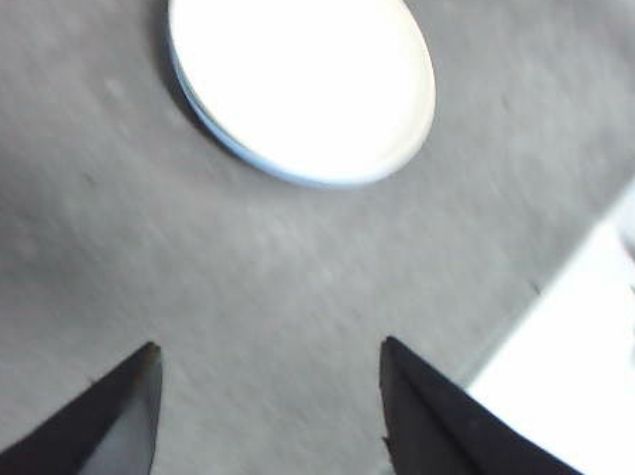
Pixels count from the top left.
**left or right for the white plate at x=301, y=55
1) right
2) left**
1) right

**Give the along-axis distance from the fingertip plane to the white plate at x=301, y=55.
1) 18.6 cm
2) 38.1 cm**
2) 38.1 cm

